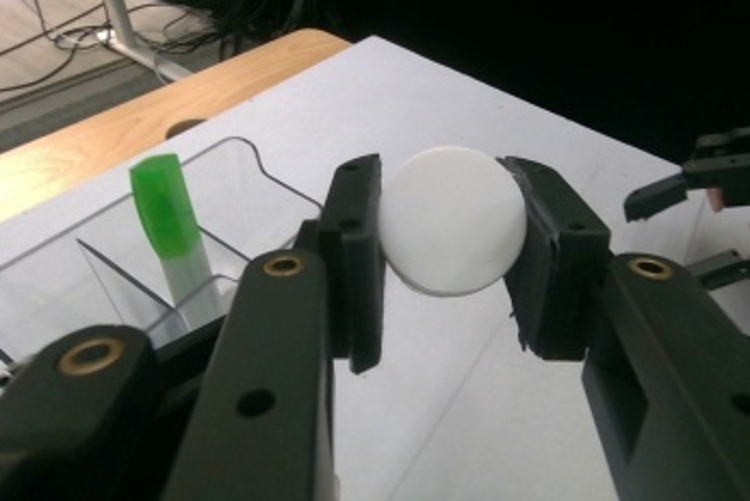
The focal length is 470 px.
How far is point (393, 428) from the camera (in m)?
0.245
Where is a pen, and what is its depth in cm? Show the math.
Position in the image: (159, 183)
Edges: (155, 247), (200, 234)
Size in pixels = √((200 - 155)² + (247 - 234)²) = 47 px
Real size ≈ 1.9 cm
Depth = focal length × real size / size in pixels = 470 × 1.9 / 47 = 19.0 cm
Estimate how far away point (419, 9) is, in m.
1.208
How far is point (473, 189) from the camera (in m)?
0.099
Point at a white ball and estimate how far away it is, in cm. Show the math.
Position in the image: (451, 215)
Edges: (453, 146), (453, 293)
Size in pixels = 293 - 146 = 147 px
Real size ≈ 3.1 cm
Depth = focal length × real size / size in pixels = 470 × 3.1 / 147 = 9.9 cm
